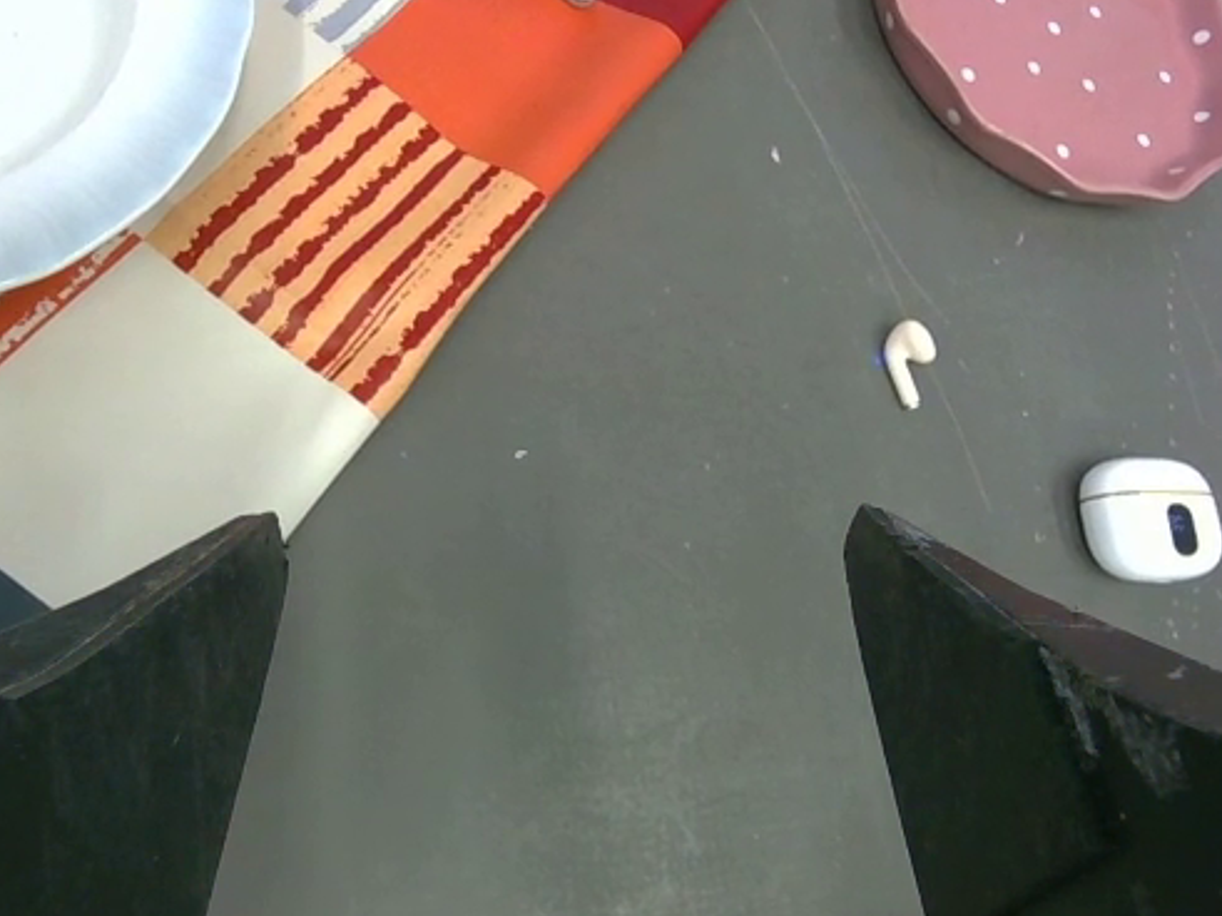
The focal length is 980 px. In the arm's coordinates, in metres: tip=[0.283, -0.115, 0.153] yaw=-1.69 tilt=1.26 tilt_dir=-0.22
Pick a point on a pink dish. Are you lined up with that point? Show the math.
Pink dish: at (1054, 18)
Spot straight below the gripper: (408, 653)
Error right in the image ≈ 0.266 m
Error up in the image ≈ 0.287 m
Image right, in the arm's axes = (cos(yaw), sin(yaw)) = (cos(-1.69), sin(-1.69)) = (-0.119, -0.993)
Image up, in the arm's axes = (-sin(yaw), cos(yaw)) = (0.993, -0.119)
Move = error right × image right + error up × image up = 0.266 × (-0.119, -0.993) + 0.287 × (0.993, -0.119) = (0.253, -0.298) m
New position = tip + move = (0.283, -0.115) + (0.253, -0.298) = (0.536, -0.413) m
Length of the move = √(0.253² + (-0.298)²) = 0.391 m
Lined up (within 0.02 m)? 0.391 ≥ 0.02, so no
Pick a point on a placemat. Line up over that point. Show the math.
Placemat: at (197, 374)
Spot straight below the gripper: (408, 653)
Error right in the image ≈ -0.066 m
Error up in the image ≈ 0.073 m
Image right, in the arm's axes = (cos(yaw), sin(yaw)) = (cos(-1.69), sin(-1.69)) = (-0.119, -0.993)
Image up, in the arm's axes = (-sin(yaw), cos(yaw)) = (0.993, -0.119)
Move = error right × image right + error up × image up = -0.066 × (-0.119, -0.993) + 0.073 × (0.993, -0.119) = (0.080, 0.057) m
New position = tip + move = (0.283, -0.115) + (0.080, 0.057) = (0.363, -0.058) m
Length of the move = √(0.080² + 0.057²) = 0.098 m
Lined up already (within 0.02 m)? 0.098 ≥ 0.02, so no
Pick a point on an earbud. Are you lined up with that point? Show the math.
Earbud: at (909, 347)
Spot straight below the gripper: (408, 653)
Error right in the image ≈ 0.172 m
Error up in the image ≈ 0.114 m
Image right, in the arm's axes = (cos(yaw), sin(yaw)) = (cos(-1.69), sin(-1.69)) = (-0.119, -0.993)
Image up, in the arm's axes = (-sin(yaw), cos(yaw)) = (0.993, -0.119)
Move = error right × image right + error up × image up = 0.172 × (-0.119, -0.993) + 0.114 × (0.993, -0.119) = (0.093, -0.184) m
New position = tip + move = (0.283, -0.115) + (0.093, -0.184) = (0.376, -0.299) m
Length of the move = √(0.093² + (-0.184)²) = 0.206 m
Lined up (within 0.02 m)? 0.206 ≥ 0.02, so no
